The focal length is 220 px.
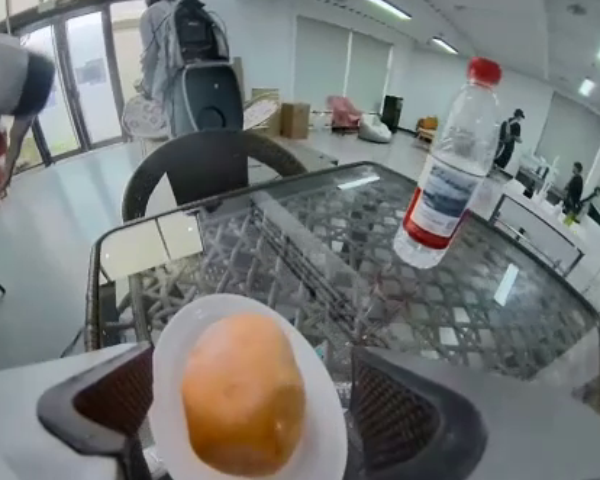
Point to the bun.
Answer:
(242, 395)

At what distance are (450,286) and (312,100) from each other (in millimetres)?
5076

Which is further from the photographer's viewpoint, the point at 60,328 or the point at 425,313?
the point at 60,328

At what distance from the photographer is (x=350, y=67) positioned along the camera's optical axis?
4.253 m

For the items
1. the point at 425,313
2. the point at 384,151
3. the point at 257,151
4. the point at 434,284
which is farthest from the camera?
the point at 384,151

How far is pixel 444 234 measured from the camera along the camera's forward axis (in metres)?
0.228

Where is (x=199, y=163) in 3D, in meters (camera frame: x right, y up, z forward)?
(-0.307, 0.243, 0.607)

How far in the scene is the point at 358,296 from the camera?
24.0cm

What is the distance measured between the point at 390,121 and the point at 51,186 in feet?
23.450

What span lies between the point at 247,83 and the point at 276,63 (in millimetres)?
703

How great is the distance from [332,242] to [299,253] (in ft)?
0.168

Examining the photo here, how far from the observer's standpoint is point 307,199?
35.9 centimetres

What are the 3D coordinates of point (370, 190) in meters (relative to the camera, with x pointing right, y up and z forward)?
(0.134, 0.092, 0.411)

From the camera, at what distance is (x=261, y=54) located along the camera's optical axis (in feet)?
10.281

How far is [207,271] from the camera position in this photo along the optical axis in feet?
0.757

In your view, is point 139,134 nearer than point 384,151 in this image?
Yes

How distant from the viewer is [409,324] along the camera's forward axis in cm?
21.8

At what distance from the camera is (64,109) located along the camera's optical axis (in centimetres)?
178.2
